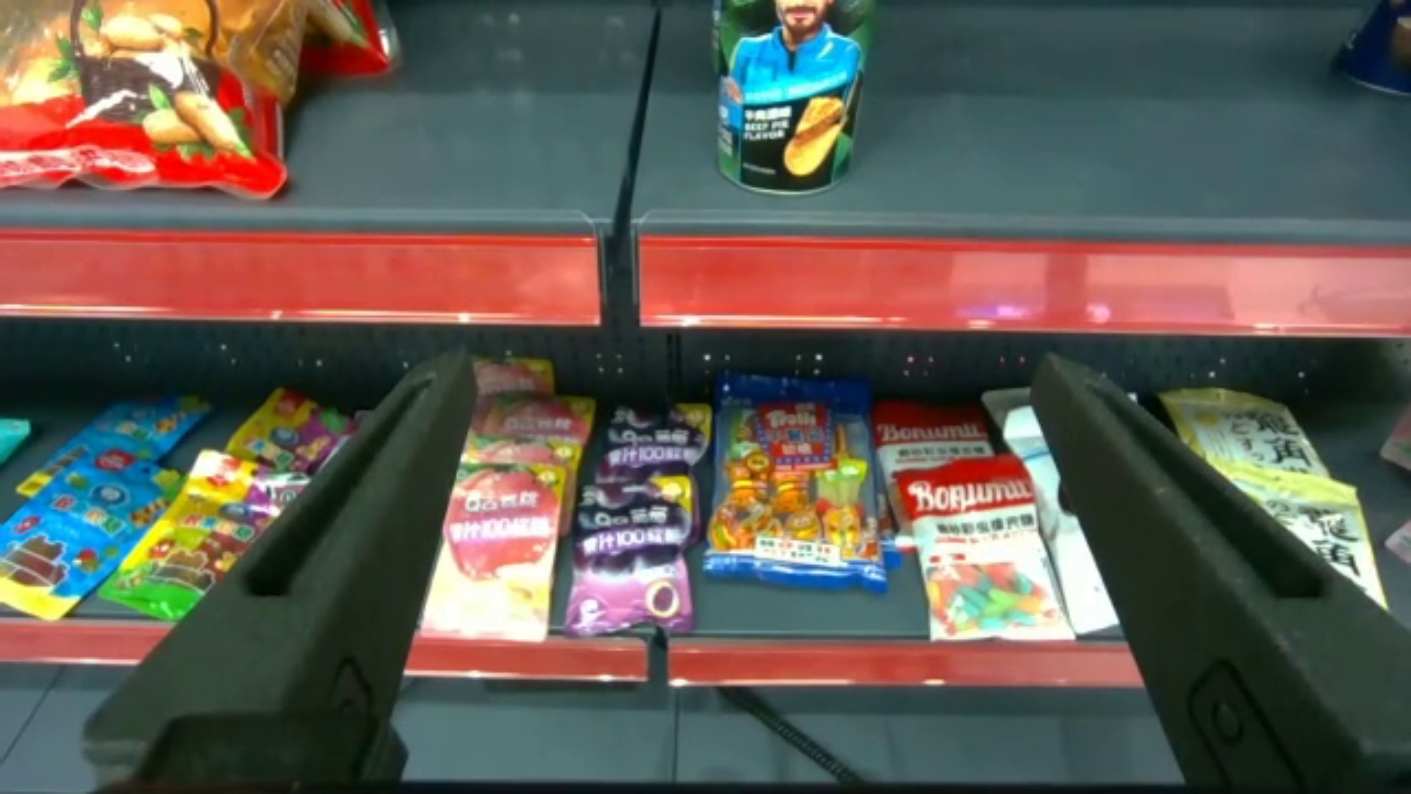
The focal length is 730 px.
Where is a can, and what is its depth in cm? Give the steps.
Location: (785, 43)
Edges: (719, 97), (858, 97)
Size in the image = 858 - 719 = 139 px
Real size ≈ 6.0 cm
Depth = focal length * real size / size in the image = 730 * 6.0 / 139 = 31.5 cm
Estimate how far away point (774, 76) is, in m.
0.298
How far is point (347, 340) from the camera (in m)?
0.791
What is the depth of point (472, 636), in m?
0.598
